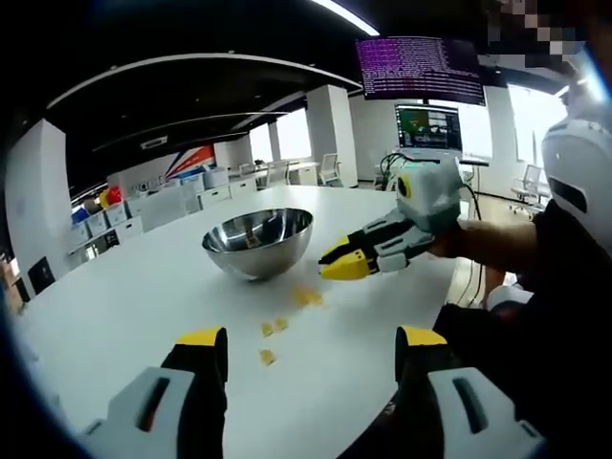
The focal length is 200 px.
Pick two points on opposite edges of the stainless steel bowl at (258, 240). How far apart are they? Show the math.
Actual size ≈ 16.1 cm
Opposite edges: (208, 255), (311, 235)
Size in the image = sqrt((311 - 208)^2 + (255 - 235)^2) = 105 px
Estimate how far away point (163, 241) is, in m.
0.64
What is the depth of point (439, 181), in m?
0.18
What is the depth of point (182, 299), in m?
0.31
